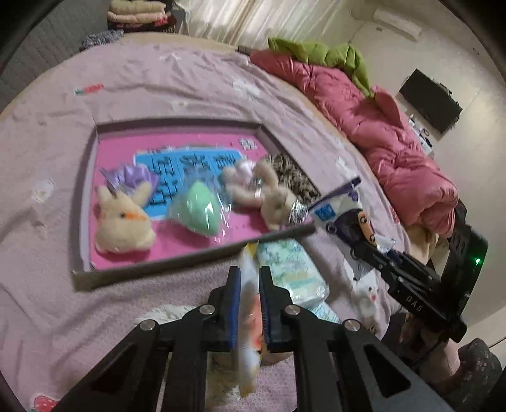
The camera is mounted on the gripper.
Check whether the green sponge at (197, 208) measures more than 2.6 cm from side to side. Yep.
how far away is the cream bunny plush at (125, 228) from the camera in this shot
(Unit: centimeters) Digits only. 13.5
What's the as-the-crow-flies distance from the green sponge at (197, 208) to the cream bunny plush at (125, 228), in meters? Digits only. 0.067
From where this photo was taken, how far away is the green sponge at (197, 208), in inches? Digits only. 6.7
